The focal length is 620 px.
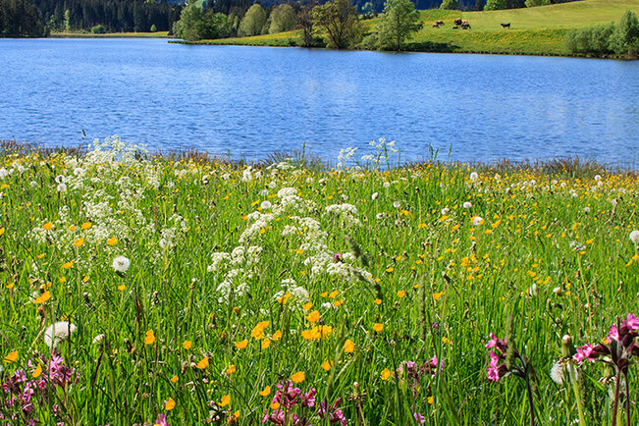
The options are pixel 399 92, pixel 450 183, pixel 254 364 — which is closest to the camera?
pixel 254 364

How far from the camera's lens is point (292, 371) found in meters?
2.60

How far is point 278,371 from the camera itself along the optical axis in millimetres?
2632

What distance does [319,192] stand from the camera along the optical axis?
9.11 meters

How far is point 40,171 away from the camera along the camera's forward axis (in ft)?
29.2

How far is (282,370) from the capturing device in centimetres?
236

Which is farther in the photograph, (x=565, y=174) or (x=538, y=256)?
(x=565, y=174)

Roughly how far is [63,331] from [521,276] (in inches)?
140

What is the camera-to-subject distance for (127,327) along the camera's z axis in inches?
125

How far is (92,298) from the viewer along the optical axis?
321 cm

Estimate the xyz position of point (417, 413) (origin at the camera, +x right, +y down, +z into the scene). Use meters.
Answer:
(0.35, 0.73, 2.37)

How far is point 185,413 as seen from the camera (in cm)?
242

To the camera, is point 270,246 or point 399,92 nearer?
point 270,246

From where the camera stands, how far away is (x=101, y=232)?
405 cm

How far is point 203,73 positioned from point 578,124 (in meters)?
37.0

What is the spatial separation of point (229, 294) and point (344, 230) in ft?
6.06

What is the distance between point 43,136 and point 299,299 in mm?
22537

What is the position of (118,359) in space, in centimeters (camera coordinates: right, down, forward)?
(-90, 66, 274)

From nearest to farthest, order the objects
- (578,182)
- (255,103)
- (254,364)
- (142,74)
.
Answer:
(254,364)
(578,182)
(255,103)
(142,74)

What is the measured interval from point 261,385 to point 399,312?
4.71 ft

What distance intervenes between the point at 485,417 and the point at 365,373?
0.54 m

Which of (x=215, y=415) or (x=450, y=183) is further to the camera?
(x=450, y=183)

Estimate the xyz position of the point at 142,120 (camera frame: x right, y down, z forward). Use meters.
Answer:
(-8.33, -4.37, 28.53)
